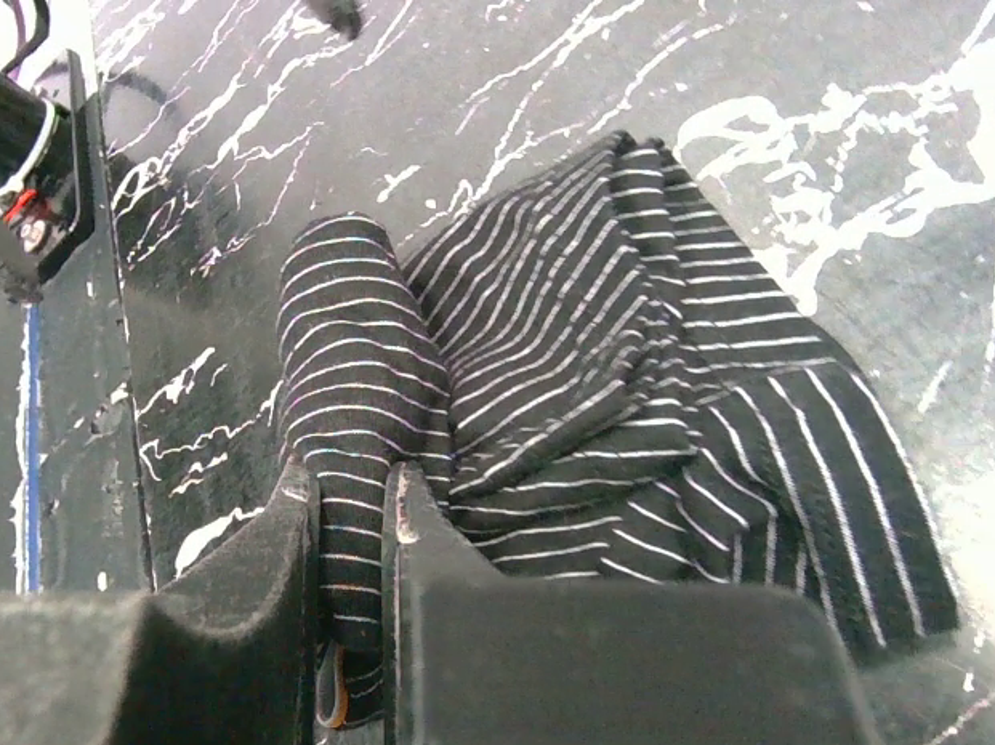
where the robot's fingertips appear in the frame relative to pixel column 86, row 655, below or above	above
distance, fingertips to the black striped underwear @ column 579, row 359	5 cm
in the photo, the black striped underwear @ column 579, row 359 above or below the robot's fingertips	above
